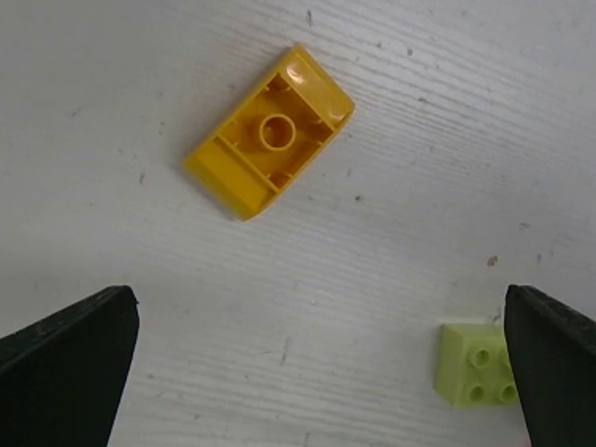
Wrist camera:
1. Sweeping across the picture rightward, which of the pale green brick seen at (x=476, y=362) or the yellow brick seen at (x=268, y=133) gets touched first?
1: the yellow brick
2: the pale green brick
1
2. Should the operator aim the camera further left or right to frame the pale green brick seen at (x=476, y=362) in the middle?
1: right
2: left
1
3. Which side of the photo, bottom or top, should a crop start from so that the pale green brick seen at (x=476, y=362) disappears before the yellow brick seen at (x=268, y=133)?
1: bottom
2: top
1
